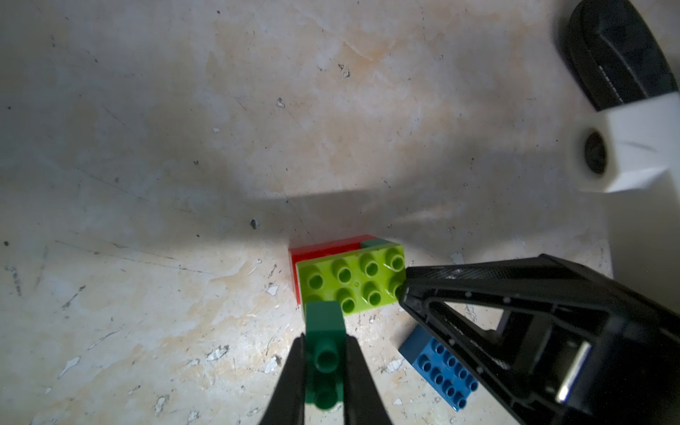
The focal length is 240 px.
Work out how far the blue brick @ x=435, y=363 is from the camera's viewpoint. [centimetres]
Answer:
18.6
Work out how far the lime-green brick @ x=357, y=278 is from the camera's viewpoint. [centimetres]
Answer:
13.9
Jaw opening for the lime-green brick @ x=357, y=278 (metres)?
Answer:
0.034
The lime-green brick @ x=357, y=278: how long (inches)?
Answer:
2.5
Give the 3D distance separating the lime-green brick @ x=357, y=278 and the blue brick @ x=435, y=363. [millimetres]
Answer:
111
